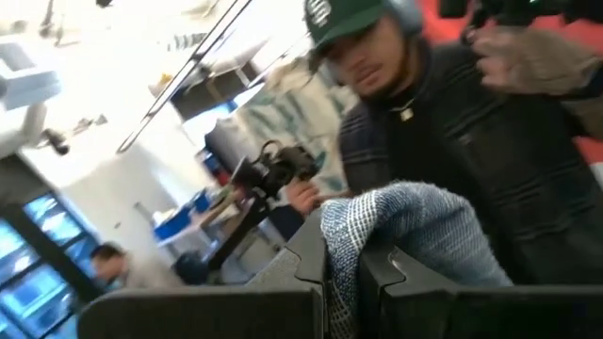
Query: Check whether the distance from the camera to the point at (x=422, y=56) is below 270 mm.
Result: no
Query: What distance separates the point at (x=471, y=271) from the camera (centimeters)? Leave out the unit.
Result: 10.6
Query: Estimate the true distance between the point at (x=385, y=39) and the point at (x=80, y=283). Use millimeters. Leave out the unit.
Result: 676
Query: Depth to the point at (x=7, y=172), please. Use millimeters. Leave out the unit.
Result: 2887
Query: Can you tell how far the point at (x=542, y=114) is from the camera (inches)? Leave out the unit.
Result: 18.5
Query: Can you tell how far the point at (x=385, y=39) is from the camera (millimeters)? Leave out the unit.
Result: 504
